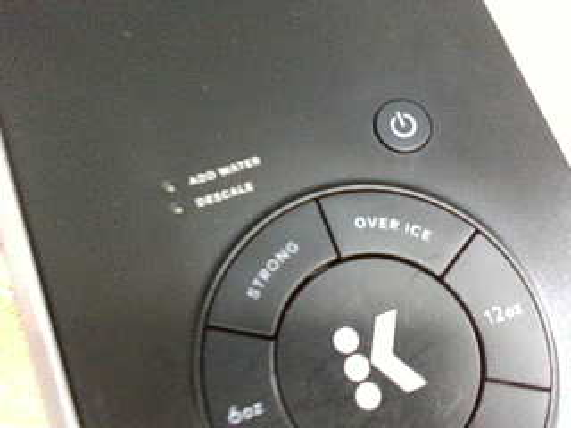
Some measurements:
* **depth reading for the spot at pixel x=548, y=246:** 11.1 cm
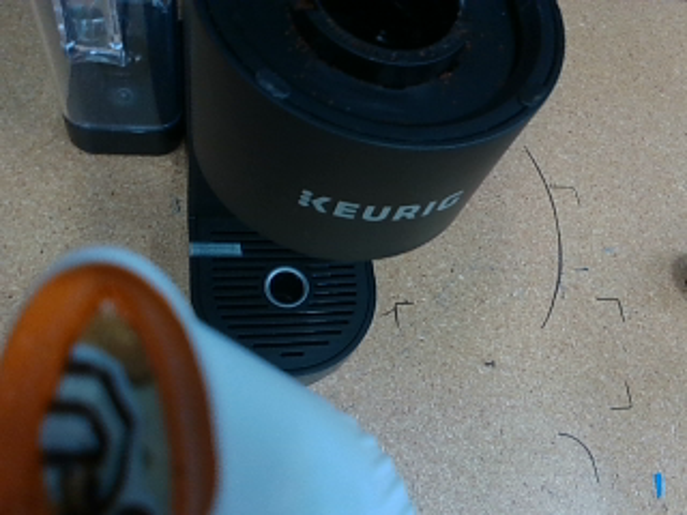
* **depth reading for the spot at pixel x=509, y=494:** 42.0 cm
